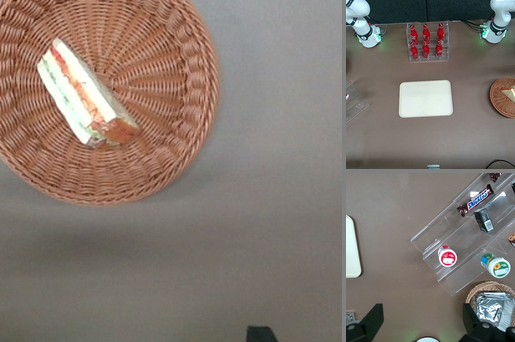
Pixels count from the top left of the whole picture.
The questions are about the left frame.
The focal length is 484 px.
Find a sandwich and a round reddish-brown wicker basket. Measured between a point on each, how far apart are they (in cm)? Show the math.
Sandwich: pixel (85, 97), depth ≈ 53.0 cm
Round reddish-brown wicker basket: pixel (166, 155), depth ≈ 61.8 cm
Offset in the image plane ≈ 10.9 cm
Depth offset = 61.8 - 53.0 = 8.8 cm
Straight-line distance = √(offset in the image plane² + depth offset²) = √(10.9² + 8.8²) = 14.0 cm
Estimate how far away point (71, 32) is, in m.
0.591
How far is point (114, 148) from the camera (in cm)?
63.6
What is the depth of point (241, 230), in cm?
67.3
